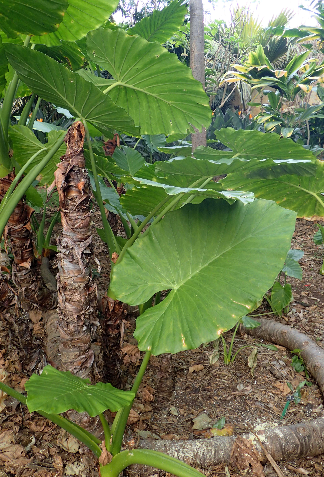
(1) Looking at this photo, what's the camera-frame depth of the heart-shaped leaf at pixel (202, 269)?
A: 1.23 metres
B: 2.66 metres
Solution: A
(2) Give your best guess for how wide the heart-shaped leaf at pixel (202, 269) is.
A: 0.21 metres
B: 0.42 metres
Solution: B
